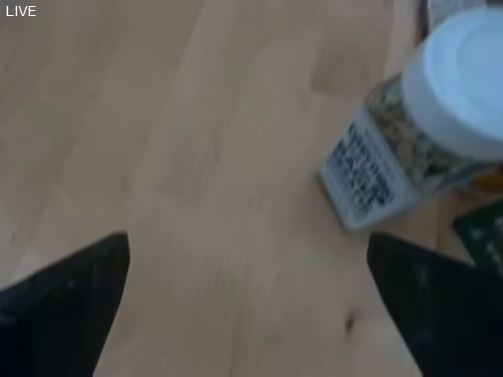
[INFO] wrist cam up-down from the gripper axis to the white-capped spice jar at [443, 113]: 44 mm up
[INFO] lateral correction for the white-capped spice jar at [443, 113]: 51 mm to the right
